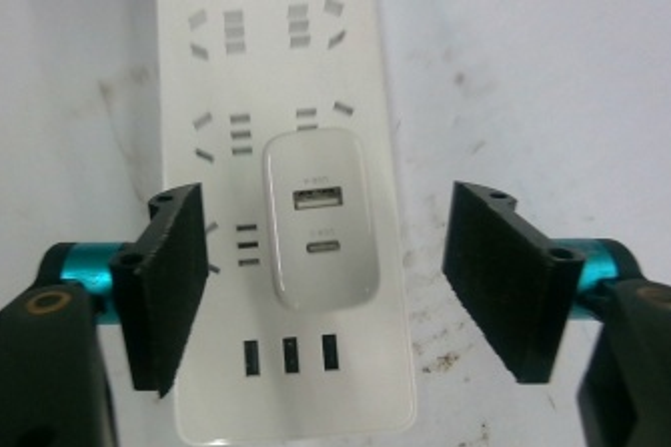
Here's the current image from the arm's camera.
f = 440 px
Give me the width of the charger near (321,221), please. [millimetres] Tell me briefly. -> In reality, the charger near (321,221) is 36 millimetres wide.
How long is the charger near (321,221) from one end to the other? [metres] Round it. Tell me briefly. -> Lengthwise, the charger near (321,221) comes in at around 0.07 metres.
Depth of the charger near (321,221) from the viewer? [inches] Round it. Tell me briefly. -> The charger near (321,221) sits 6 inches from the camera.
